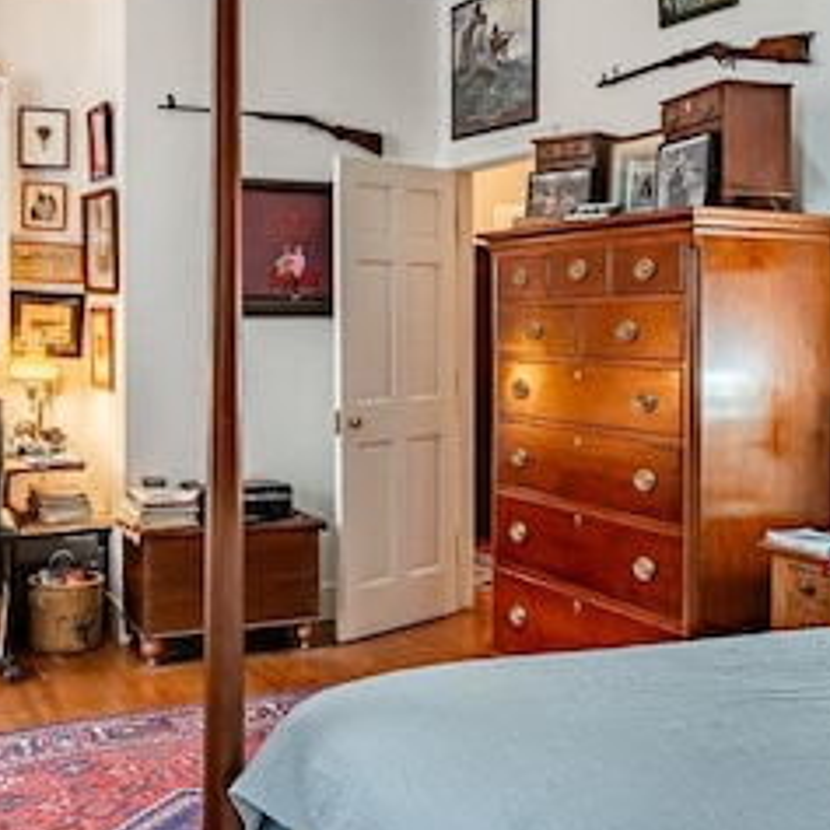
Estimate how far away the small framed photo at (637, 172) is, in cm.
380.0
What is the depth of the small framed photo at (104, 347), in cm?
506.6
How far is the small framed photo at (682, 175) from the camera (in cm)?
333.3
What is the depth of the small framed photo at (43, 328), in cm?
516.8
